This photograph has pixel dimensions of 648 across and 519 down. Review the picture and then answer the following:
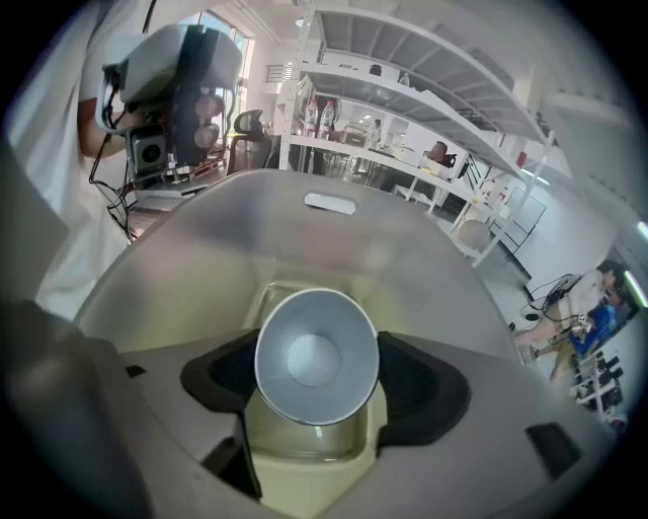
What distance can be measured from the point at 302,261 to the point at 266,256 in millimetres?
75

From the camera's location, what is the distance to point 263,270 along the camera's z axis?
0.32m

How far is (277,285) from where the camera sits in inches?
13.83

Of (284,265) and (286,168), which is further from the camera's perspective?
(286,168)

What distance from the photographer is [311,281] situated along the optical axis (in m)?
0.35

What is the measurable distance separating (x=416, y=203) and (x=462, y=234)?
739mm

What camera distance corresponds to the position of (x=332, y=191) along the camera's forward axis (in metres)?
0.23

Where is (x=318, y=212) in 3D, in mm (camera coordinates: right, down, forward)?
(-6, -74, 247)

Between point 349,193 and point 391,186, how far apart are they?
2.41 m

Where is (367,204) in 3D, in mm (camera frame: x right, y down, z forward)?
(70, -83, 228)

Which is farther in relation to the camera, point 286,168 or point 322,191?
point 286,168

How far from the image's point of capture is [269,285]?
1.133 ft

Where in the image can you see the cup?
[315, 355]

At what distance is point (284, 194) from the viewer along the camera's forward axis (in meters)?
0.22

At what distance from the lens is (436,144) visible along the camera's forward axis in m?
1.60

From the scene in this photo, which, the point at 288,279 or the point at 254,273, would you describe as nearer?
the point at 254,273

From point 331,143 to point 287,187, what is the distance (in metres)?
0.82

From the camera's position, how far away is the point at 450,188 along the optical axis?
2.806 ft
